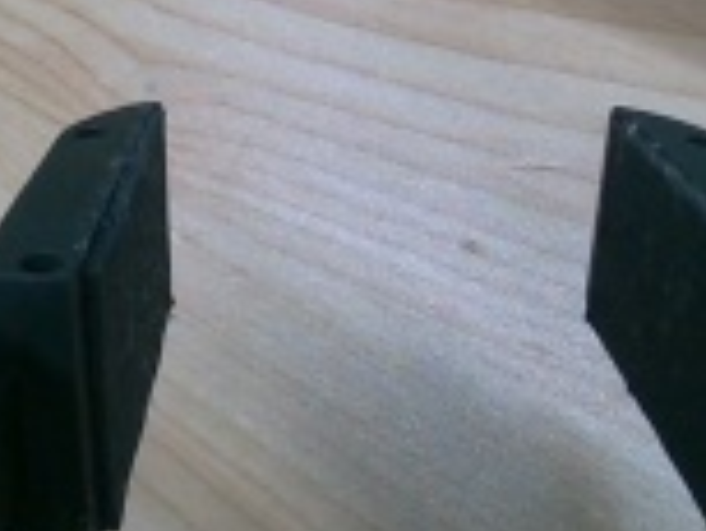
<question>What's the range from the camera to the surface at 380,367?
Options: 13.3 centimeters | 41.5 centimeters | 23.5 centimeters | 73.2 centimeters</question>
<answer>13.3 centimeters</answer>
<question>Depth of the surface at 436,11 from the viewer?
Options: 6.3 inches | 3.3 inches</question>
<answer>6.3 inches</answer>
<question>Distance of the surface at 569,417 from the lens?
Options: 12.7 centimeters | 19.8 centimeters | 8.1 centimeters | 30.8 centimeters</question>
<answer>12.7 centimeters</answer>
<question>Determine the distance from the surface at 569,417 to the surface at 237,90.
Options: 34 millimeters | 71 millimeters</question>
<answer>71 millimeters</answer>
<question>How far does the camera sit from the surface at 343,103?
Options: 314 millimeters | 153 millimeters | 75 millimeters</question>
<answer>153 millimeters</answer>
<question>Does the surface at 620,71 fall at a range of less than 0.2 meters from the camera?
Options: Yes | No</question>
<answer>Yes</answer>
